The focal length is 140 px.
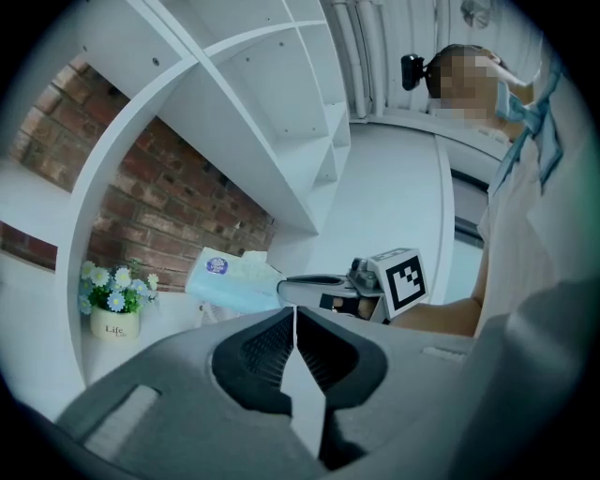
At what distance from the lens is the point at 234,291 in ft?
0.460

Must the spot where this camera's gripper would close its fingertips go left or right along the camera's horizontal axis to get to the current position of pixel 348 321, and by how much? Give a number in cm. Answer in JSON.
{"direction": "right", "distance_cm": 2.5}

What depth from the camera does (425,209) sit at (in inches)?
32.59

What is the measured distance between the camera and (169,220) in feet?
1.170

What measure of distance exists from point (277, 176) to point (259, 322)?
1.074 feet

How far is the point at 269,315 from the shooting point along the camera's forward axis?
9.1 centimetres

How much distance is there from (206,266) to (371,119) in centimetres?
188.4

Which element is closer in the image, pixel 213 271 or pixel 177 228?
pixel 213 271

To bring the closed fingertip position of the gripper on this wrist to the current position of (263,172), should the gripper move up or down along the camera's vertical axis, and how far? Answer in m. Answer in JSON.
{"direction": "up", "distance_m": 0.221}

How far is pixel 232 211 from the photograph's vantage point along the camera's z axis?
1.885ft

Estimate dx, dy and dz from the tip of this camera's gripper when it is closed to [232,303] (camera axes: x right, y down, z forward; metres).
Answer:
(-0.077, 0.015, 0.025)

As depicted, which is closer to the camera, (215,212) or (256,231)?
(215,212)

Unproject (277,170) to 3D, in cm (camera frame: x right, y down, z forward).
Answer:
(-4.3, -15.6, 30.2)

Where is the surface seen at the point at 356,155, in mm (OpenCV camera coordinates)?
(566, -794, 1174)

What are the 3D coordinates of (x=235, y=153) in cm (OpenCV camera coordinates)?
(-14.3, -20.0, 28.8)

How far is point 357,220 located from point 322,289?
0.942m

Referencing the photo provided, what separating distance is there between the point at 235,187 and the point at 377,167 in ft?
3.808

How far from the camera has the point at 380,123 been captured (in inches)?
47.48

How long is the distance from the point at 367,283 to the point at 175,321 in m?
0.542

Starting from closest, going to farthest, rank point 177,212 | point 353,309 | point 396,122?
1. point 353,309
2. point 177,212
3. point 396,122

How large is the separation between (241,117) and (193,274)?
0.240 meters

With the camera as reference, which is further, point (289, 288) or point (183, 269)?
point (183, 269)

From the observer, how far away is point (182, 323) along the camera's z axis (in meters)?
0.339

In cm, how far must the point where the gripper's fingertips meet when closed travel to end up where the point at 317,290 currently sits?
5.8

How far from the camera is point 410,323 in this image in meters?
0.143

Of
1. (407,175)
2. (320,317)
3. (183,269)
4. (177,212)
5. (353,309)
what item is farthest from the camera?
(407,175)

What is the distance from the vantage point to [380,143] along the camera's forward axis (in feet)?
3.710
